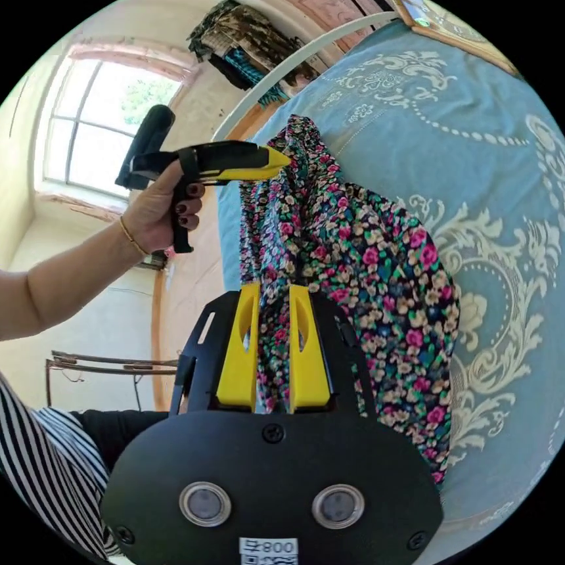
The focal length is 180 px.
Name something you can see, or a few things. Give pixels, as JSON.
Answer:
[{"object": "window", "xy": [111, 116]}, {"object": "floral pants", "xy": [351, 260]}]

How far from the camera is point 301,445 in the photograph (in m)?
0.039

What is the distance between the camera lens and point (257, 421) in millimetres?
44

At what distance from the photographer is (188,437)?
1.45 inches

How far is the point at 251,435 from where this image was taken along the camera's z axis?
0.133 feet

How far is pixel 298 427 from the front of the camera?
0.044 meters

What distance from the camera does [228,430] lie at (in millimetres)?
41

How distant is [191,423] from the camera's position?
4.1 cm
